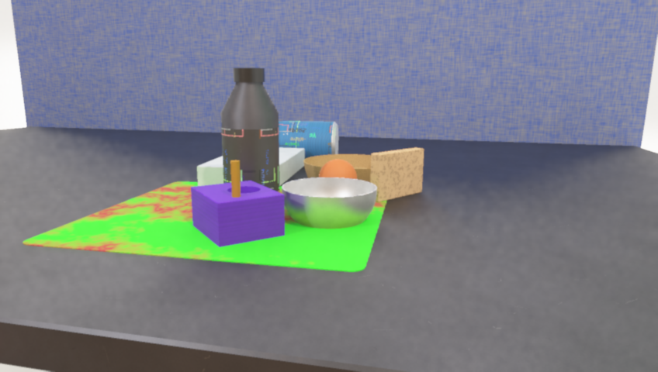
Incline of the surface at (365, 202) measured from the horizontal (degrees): 84 degrees
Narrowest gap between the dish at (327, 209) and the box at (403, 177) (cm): 3.9 cm
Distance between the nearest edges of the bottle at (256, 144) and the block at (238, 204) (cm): 0.4 cm
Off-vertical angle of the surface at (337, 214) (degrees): 17 degrees
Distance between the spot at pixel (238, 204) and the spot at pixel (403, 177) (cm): 22.6 cm
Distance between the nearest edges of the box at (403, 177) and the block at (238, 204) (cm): 13.7 cm
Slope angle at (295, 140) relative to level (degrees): 81 degrees
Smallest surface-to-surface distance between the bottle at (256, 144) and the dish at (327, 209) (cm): 1.4 cm
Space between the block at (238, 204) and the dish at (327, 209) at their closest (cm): 1.6 cm
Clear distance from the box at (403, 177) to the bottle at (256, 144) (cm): 10.0 cm
